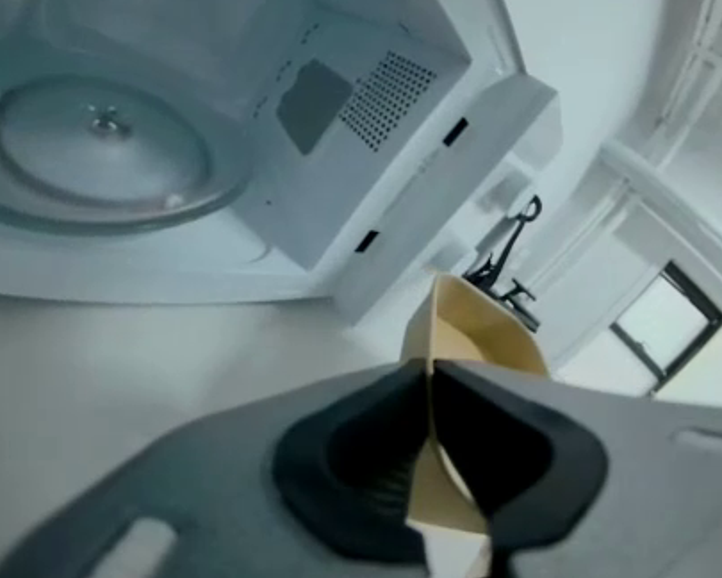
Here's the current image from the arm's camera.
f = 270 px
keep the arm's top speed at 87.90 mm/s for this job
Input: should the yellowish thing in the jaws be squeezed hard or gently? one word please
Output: gently
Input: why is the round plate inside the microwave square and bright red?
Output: it isn't, the plate is round and looks like clear glass.
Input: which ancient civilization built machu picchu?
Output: the inca
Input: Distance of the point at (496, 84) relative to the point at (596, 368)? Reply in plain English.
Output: Close to 3396 mm.
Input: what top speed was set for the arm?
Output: the arm's top speed was set to 87.90 mm/s.
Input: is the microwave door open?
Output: yes, the door is open and you can see inside.
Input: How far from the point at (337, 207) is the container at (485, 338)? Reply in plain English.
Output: About 148 mm, straight-line.
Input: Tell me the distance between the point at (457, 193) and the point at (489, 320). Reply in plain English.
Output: About 97 mm, straight-line.
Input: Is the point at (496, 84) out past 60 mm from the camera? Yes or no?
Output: yes
